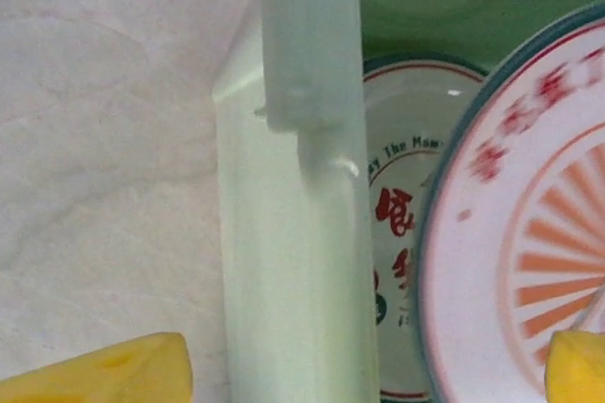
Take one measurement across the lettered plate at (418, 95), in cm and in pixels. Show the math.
Physical size ≈ 14.3 cm
Edges: (378, 339), (427, 55)
Size in pixels = √((427 − 378)² + (339 − 55)²) = 288 px
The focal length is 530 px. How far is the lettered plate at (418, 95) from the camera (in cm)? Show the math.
Depth = focal length × physical size ÷ size in pixels = 530 × 14.3 ÷ 288 = 26.3 cm
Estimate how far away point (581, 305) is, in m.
0.18
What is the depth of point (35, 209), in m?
0.23
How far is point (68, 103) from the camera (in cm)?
23.7
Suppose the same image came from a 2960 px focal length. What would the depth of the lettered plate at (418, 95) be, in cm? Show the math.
Depth = focal length × physical size ÷ size in pixels = 2960 × 14.3 ÷ 288 = 147.0 cm
